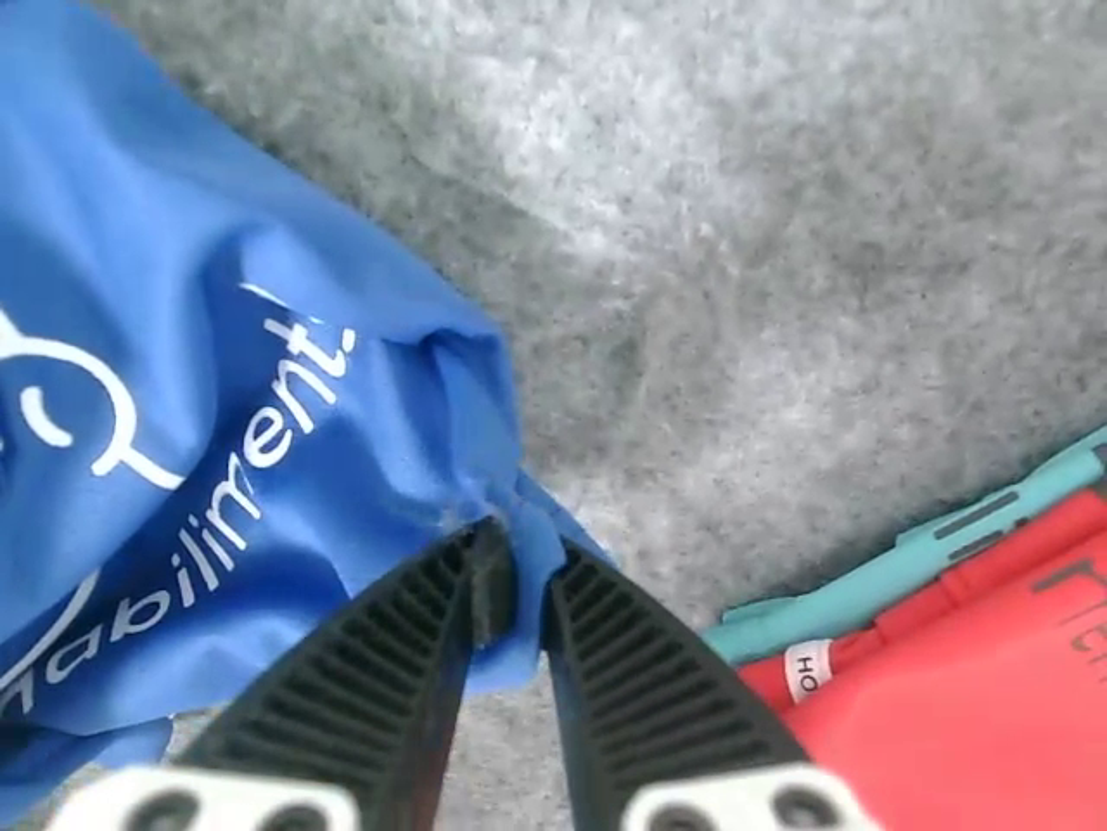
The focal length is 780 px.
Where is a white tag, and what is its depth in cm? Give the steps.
Location: (808, 670)
Opposite edges: (806, 643), (811, 691)
Apparent size = √((811 - 806)² + (691 - 643)²) = 48 px
Physical size ≈ 1.1 cm
Distance from the camera = focal length · physical size / apparent size = 780 · 1.1 / 48 = 17.9 cm
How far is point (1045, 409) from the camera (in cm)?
16.9
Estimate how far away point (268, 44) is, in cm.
14.2
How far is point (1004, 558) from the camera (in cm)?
16.1
